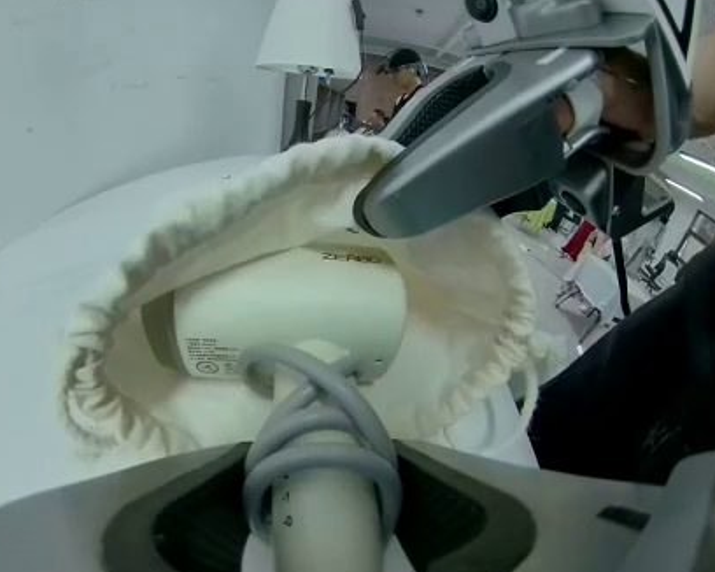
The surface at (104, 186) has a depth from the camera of 301 millimeters.
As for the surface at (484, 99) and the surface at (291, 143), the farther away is the surface at (291, 143).
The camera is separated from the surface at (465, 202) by 93 millimeters.
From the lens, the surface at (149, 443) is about 78 millimeters away.
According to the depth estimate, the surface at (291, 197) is 89 millimeters from the camera.
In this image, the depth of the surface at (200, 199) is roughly 73 millimeters.
